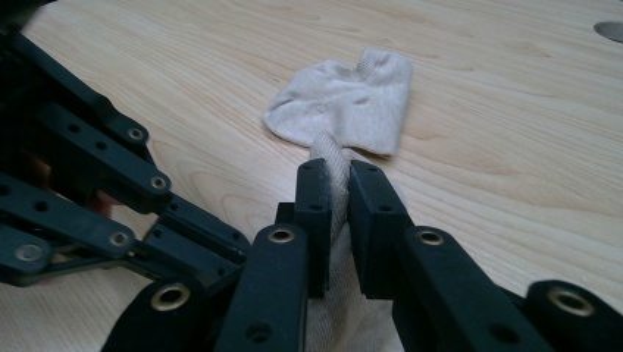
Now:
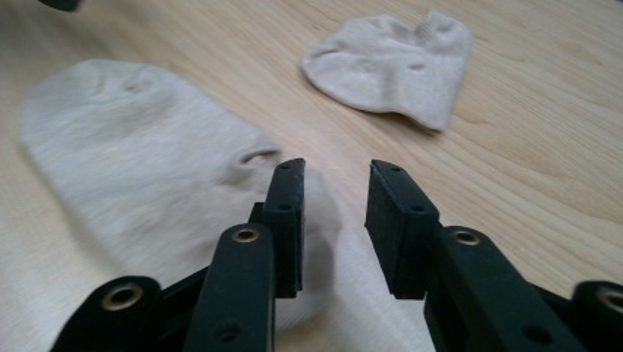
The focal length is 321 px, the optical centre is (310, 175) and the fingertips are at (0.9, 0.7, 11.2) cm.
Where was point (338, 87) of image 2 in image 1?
[296, 132]
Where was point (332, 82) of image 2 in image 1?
[291, 129]
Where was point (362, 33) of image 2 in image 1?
[309, 80]
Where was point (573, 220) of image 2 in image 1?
[526, 214]
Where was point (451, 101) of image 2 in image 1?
[398, 126]
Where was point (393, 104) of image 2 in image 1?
[343, 140]
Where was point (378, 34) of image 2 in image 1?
[324, 78]
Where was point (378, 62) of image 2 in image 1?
[328, 103]
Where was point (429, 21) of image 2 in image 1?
[365, 59]
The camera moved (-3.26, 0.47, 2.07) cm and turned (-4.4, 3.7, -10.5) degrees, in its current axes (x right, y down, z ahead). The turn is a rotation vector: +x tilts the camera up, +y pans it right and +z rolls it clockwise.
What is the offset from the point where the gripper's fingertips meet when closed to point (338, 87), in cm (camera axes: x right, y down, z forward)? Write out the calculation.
Match in image 1: (296, 132)
Lens distortion: small
Without the rotation = (296, 132) rotated by (4.4, -3.7, 10.5) degrees = (285, 103)
Parallax in x = 285 − 338 = -53 px
Pixels from centre = 285 − 310 = -25 px
Depth = (focal length × move right − pixels from centre × move ahead) ÷ parallax = (321 × (-3.26) − (-25) × 2.07) ÷ (-53) = (-1046.46 − (-51.75)) ÷ (-53) = -994.71 ÷ (-53) = 18.8 cm
Right of the camera = (x − centre x) × depth ÷ focal length = (338 − 310) × 18.8 ÷ 321 = 1.6 cm
Down from the camera = (y − centre y) × depth ÷ focal length = (87 − 175) × 18.8 ÷ 321 = -5.2 cm
Offset = (right, down, depth) − fingertips = (1.6, -5.2, 18.8) − (0.9, 0.7, 11.2) = (0.7, -5.9, 7.6) cm
Between the fingers? no
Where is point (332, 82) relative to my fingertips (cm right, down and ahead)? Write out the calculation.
Match in image 1: (291, 129)
Lens distortion: small
Without the rotation = (291, 129) rotated by (4.4, -3.7, 10.5) degrees = (281, 99)
Parallax in x = 281 − 332 = -51 px
Pixels from centre = 281 − 310 = -29 px
Depth = (focal length × move right − pixels from centre × move ahead) ÷ parallax = (321 × (-3.26) − (-29) × 2.07) ÷ (-51) = (-1046.46 − (-60.03)) ÷ (-51) = -986.43 ÷ (-51) = 19.3 cm
Right of the camera = (x − centre x) × depth ÷ focal length = (332 − 310) × 19.3 ÷ 321 = 1.3 cm
Down from the camera = (y − centre y) × depth ÷ focal length = (82 − 175) × 19.3 ÷ 321 = -5.6 cm
Offset = (right, down, depth) − fingertips = (1.3, -5.6, 19.3) − (0.9, 0.7, 11.2) = (0.4, -6.3, 8.1) cm
Between the fingers? no
